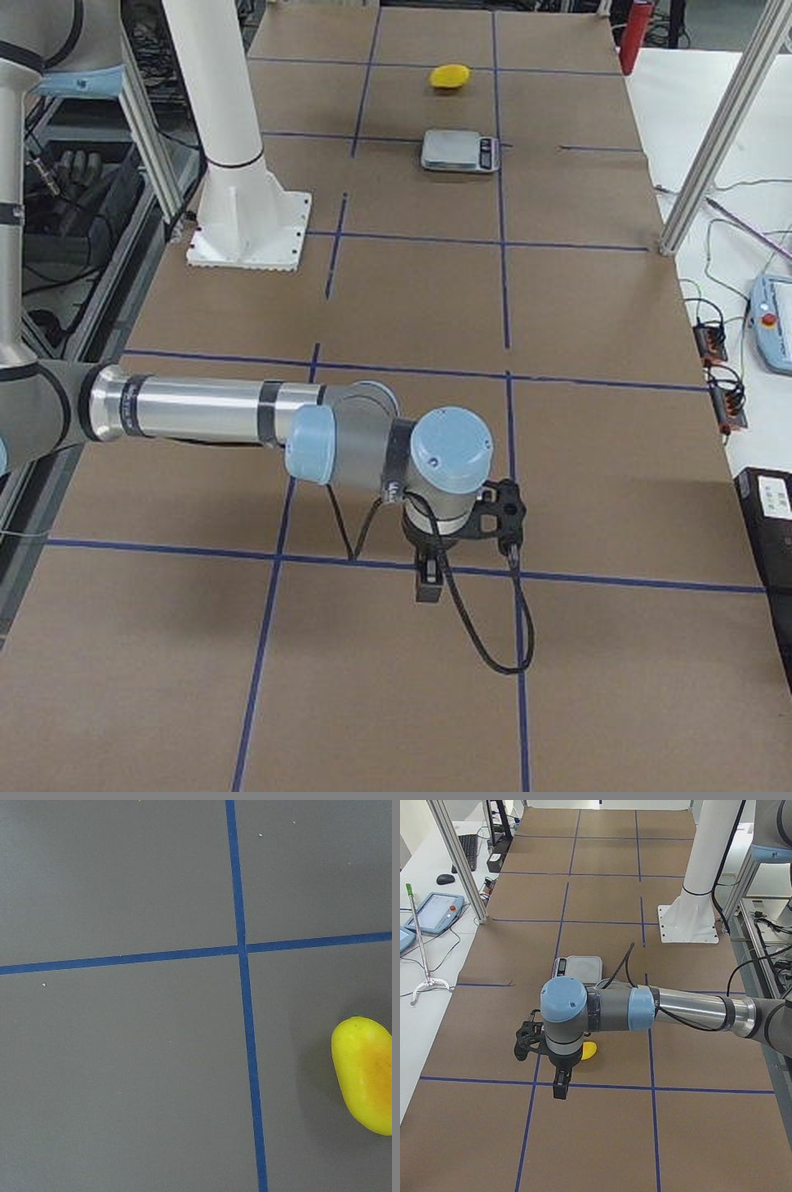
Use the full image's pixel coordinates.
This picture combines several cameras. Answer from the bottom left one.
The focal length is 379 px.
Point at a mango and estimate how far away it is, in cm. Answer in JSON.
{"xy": [372, 1075], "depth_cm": 35.1}
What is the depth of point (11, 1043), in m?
0.440
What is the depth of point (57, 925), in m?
0.440
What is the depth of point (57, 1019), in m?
0.437
